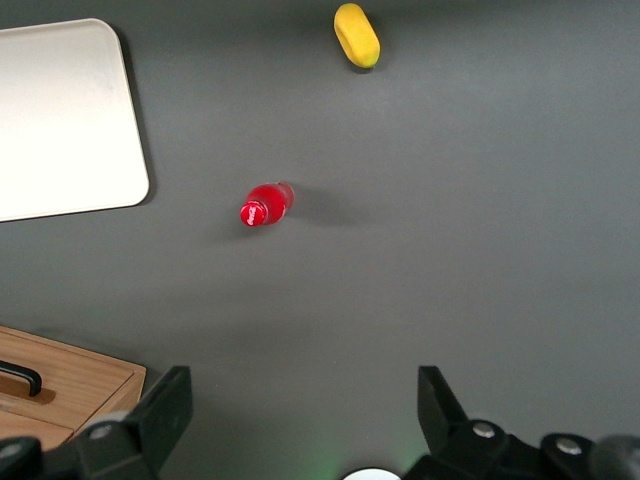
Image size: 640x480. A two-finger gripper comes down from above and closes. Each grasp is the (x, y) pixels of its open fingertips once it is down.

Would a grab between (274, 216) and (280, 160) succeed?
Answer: No

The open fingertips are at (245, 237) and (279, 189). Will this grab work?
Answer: Yes

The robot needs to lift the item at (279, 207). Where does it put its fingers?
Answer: [[252, 237], [254, 181]]

